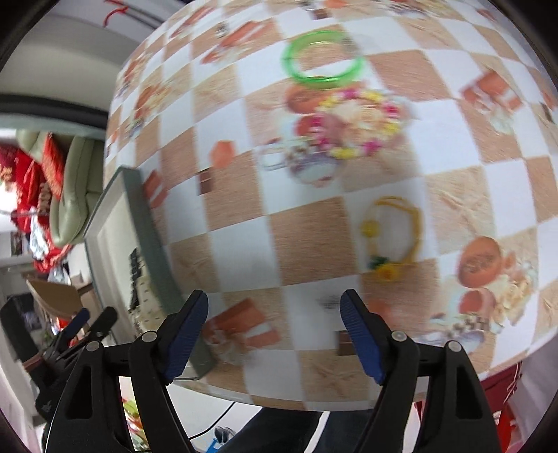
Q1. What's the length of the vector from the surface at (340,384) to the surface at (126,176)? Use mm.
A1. Somewhere around 350 mm.

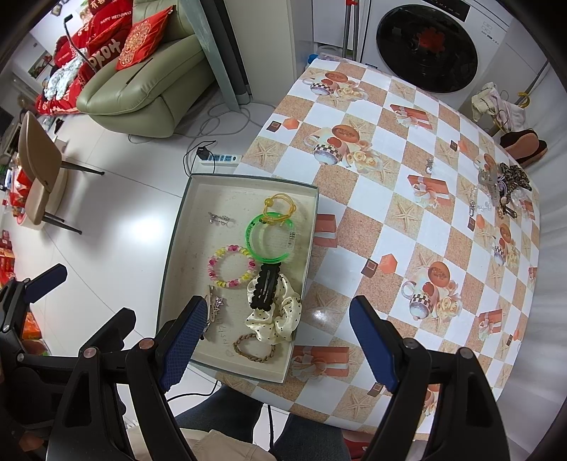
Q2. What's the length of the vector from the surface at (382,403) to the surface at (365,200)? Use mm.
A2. Somewhere around 350 mm.

